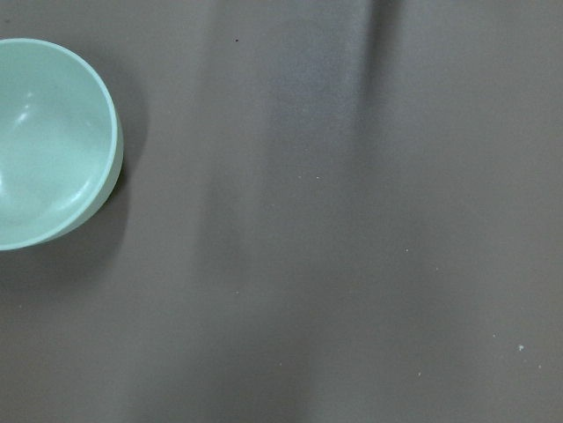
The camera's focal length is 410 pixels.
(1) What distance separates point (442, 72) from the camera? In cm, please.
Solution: Around 31.1 cm.
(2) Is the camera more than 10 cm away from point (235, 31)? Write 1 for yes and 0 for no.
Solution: 1
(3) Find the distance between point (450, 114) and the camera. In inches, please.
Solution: Around 12.0 in.
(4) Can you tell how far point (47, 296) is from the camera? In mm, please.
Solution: Around 289 mm.
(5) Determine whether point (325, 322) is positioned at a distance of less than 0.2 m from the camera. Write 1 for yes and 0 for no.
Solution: 0
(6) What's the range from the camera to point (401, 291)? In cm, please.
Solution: Around 28.7 cm.
